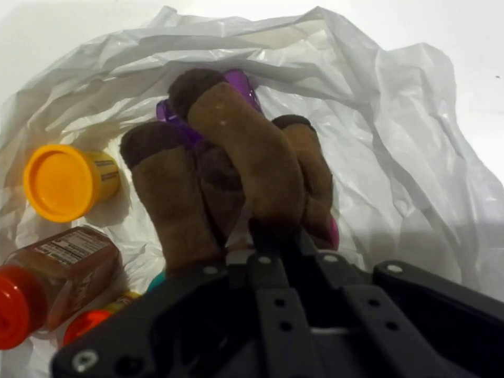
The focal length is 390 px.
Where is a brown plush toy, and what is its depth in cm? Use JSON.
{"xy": [270, 168], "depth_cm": 13.8}
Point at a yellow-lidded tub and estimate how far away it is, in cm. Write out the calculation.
Pixel: (60, 181)
Endpoints: (23, 183), (120, 183)
Span in pixels = 120 - 23 = 97 px
True span ≈ 6.4 cm
Distance = focal length × true span / span in pixels = 390 × 6.4 / 97 = 25.7 cm
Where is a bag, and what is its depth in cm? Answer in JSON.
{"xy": [398, 137], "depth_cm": 19.4}
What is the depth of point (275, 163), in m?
0.138
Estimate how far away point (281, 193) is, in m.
0.139
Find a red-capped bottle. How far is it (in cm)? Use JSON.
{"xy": [67, 257], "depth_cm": 24.6}
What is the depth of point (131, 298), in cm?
29.1
